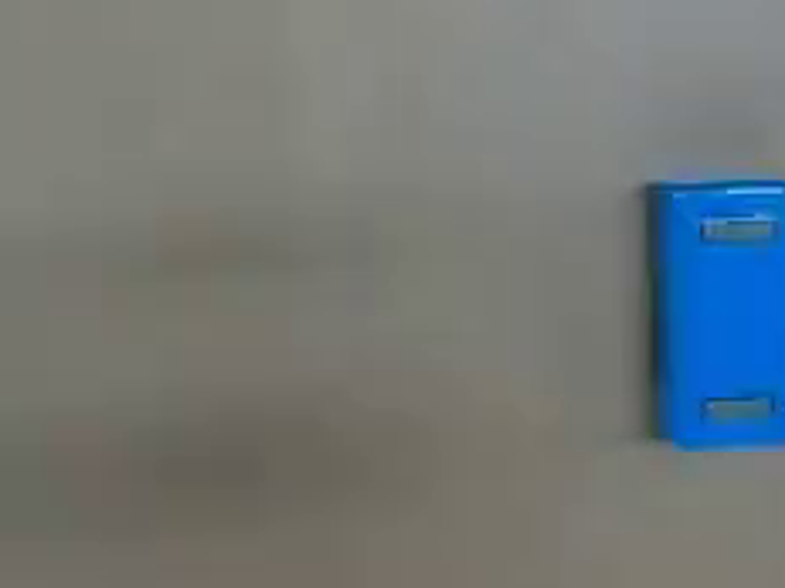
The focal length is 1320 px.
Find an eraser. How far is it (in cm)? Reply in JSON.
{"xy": [722, 314], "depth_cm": 52.7}
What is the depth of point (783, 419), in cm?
53.4
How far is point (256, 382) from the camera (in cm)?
56.2
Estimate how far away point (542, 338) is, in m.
0.56
